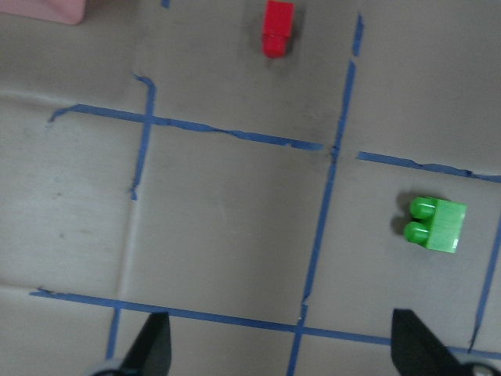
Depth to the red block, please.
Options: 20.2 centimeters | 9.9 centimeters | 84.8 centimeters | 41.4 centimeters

41.4 centimeters

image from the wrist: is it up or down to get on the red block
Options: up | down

up

